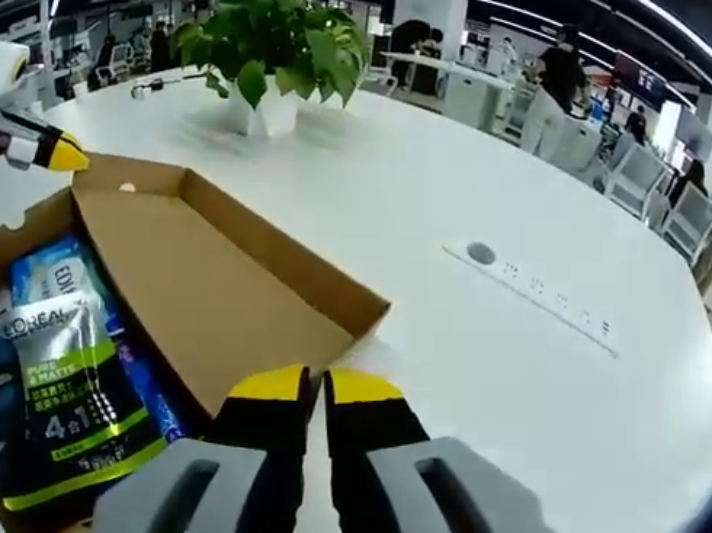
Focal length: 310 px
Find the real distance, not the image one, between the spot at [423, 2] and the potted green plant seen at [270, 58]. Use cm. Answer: Roughly 537.1 cm.
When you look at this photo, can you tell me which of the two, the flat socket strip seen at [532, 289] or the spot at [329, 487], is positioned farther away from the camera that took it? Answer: The farther one is the flat socket strip seen at [532, 289].
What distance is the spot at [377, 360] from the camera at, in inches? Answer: 9.6 in.
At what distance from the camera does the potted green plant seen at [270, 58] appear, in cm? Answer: The potted green plant seen at [270, 58] sits about 38.8 cm away.
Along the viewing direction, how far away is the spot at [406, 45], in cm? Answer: Looks like 396.7 cm.
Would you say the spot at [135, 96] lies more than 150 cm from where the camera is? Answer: No
